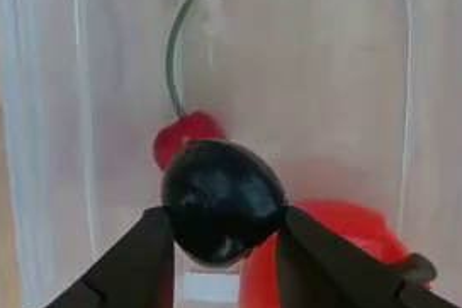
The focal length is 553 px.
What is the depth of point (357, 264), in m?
0.081
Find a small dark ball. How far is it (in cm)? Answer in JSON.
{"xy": [221, 201], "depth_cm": 10.5}
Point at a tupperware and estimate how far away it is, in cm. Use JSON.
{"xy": [323, 82], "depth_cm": 18.1}
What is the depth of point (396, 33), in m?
0.174
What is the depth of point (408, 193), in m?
0.187
